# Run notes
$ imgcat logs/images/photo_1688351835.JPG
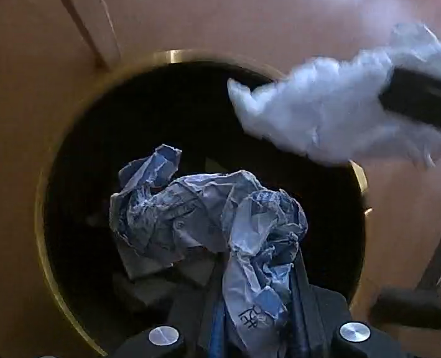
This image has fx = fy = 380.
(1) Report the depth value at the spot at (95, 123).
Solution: 255mm.
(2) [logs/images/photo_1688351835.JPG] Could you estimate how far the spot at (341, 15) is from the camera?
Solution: 704mm.
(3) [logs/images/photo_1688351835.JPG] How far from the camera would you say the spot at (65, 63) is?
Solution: 504mm.
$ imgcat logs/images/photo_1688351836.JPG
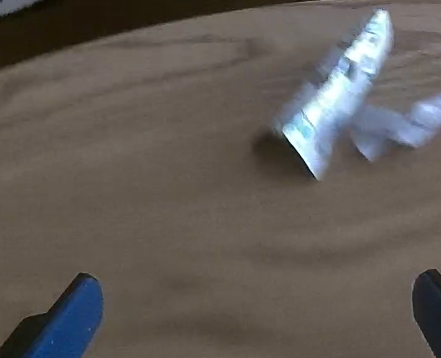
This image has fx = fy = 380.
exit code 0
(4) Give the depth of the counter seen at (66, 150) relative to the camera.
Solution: 216mm.
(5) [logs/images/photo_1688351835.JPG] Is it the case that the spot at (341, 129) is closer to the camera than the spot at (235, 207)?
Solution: Nope.
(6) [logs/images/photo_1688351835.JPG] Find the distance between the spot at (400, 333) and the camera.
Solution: 581mm.
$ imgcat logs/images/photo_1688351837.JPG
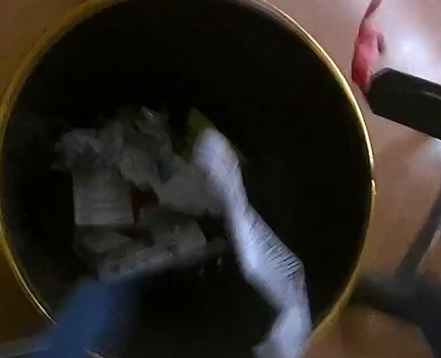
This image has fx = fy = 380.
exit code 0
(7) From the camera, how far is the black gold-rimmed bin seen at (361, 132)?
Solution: 265mm.
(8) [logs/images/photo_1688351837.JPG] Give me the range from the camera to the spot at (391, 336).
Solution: 617mm.
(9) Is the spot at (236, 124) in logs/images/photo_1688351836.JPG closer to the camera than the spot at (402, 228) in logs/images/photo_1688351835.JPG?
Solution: Yep.
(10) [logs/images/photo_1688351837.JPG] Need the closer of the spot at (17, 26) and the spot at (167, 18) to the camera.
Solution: The spot at (167, 18).
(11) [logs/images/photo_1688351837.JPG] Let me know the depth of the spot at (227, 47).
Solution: 287mm.
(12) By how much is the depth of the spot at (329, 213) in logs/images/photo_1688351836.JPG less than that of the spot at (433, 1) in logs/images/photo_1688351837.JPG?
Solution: 601mm.
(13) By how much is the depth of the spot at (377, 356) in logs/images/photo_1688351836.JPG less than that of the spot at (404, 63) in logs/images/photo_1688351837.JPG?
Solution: 546mm.
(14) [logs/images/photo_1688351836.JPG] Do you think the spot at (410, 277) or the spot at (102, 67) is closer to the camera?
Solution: The spot at (410, 277).
